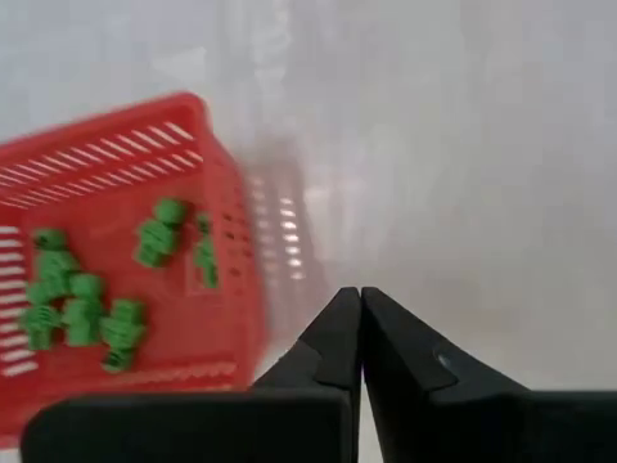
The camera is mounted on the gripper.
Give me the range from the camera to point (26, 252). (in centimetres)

about 22.3 cm

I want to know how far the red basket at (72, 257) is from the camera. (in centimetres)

about 21.5 cm

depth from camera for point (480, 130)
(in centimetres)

about 17.0 cm

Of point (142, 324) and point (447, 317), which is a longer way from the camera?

point (142, 324)

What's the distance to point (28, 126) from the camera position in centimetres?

about 21.5 cm

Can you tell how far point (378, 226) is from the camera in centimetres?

about 17.7 cm

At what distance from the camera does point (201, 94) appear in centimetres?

about 19.6 cm

